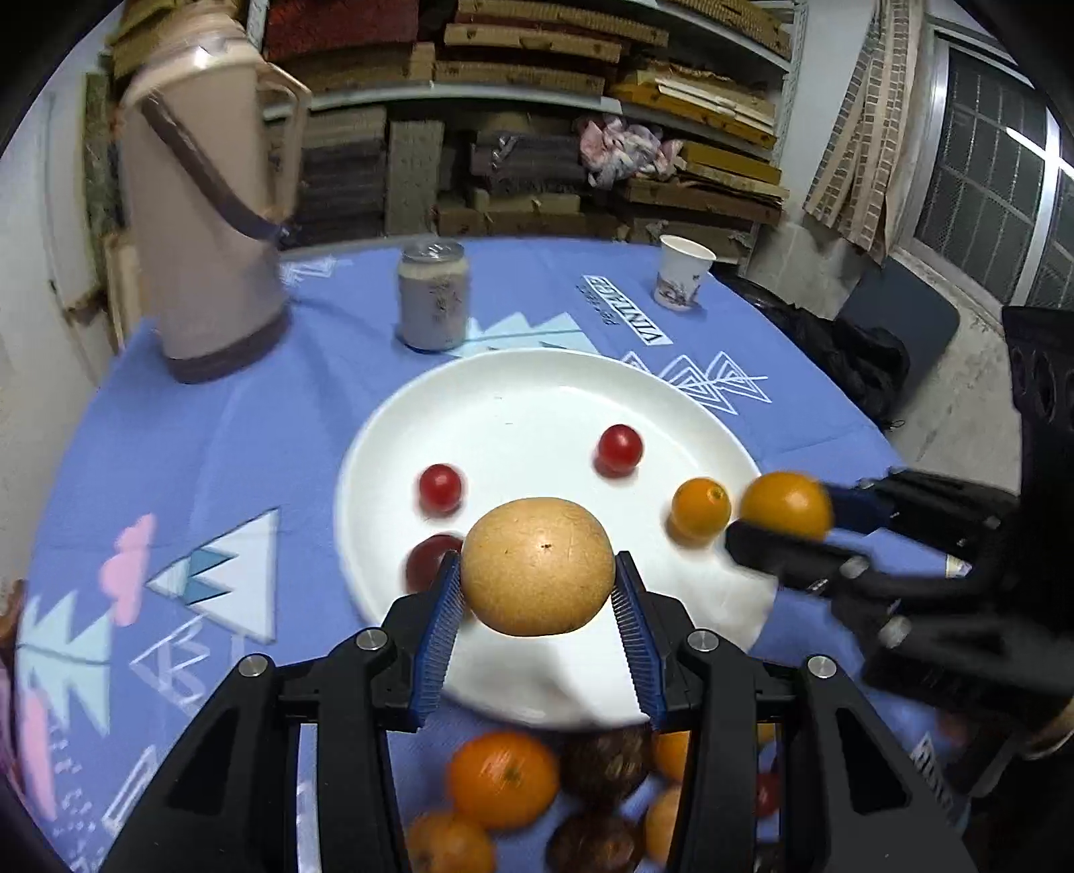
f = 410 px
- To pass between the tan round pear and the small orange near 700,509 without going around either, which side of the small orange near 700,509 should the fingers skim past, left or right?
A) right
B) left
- B)
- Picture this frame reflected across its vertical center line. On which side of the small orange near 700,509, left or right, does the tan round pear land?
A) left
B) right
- B)
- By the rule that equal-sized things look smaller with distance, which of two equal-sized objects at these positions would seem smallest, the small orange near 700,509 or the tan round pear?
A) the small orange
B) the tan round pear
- A)
